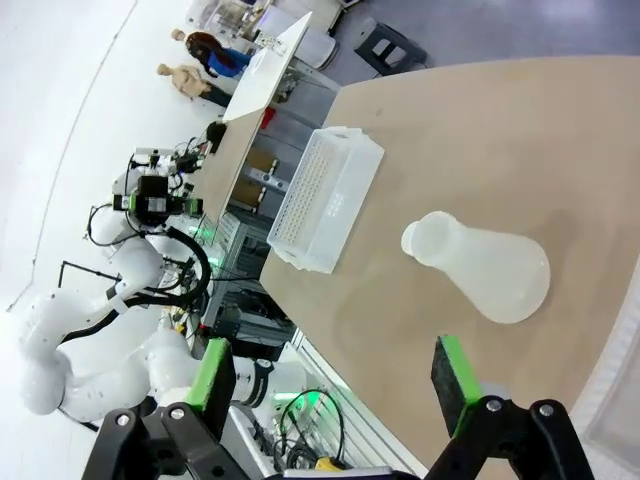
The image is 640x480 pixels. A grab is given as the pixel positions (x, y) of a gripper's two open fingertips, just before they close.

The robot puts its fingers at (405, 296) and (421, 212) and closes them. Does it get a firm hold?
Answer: No

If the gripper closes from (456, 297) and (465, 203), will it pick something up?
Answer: Yes

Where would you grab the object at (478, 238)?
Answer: [[448, 289], [482, 220]]

